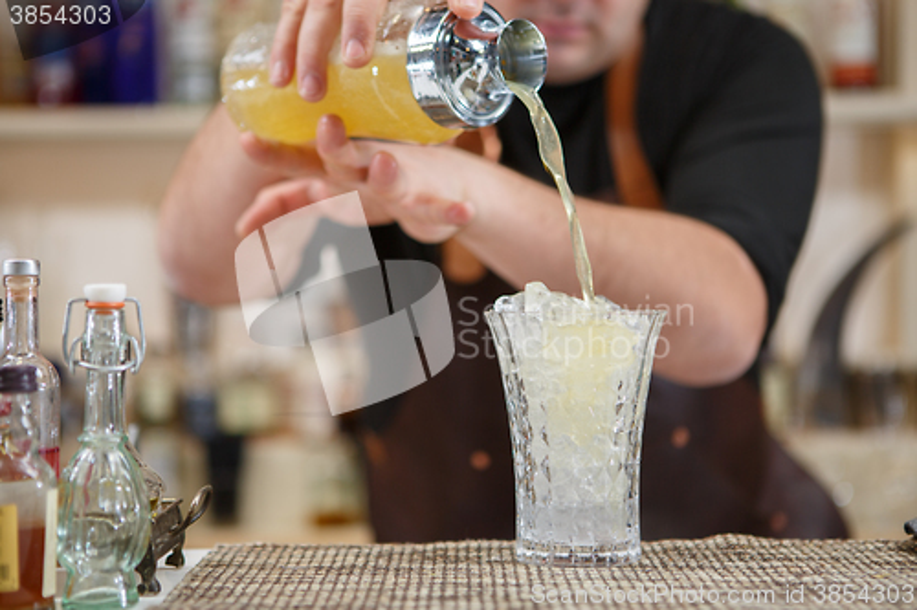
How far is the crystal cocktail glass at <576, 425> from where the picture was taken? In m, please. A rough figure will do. About 0.75 metres
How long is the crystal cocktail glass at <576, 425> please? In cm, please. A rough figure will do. About 14 centimetres
